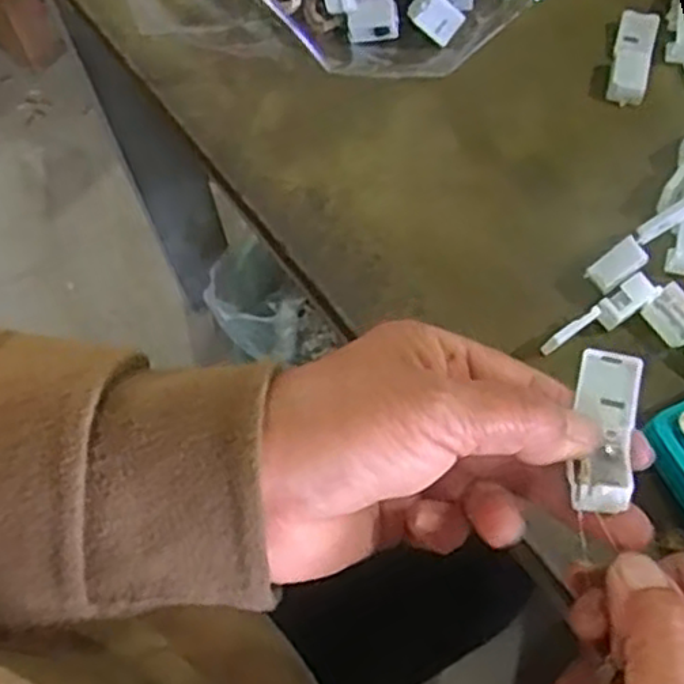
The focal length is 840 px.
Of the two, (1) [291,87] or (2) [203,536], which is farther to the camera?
(1) [291,87]

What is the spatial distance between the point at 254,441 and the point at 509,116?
0.899 ft

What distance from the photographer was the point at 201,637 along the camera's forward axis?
44.0 centimetres

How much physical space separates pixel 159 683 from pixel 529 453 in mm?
201

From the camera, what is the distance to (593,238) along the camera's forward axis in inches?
15.70

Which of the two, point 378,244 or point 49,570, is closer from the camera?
point 49,570

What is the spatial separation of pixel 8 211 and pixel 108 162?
16.3 cm

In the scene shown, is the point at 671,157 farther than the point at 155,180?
No

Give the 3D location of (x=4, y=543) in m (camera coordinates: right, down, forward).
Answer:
(-0.094, 0.056, 0.235)

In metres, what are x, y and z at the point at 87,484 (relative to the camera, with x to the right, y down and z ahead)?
(-0.071, 0.040, 0.234)

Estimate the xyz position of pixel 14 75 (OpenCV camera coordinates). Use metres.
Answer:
(-0.517, -0.421, 1.334)

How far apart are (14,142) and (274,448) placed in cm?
119.6

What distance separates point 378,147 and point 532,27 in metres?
0.12

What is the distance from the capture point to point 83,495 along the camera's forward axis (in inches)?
9.14

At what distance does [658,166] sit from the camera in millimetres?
413

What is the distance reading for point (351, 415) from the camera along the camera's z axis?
24.0 cm

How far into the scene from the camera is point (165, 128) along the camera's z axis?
0.85m

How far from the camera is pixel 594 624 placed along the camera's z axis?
0.26 metres

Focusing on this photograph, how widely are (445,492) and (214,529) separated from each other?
82 millimetres

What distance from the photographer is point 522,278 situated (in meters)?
0.39

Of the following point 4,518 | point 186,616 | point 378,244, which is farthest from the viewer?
point 186,616

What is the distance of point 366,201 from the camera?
0.41 m

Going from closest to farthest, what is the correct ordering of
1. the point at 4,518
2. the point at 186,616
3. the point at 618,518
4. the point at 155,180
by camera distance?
the point at 4,518, the point at 618,518, the point at 186,616, the point at 155,180
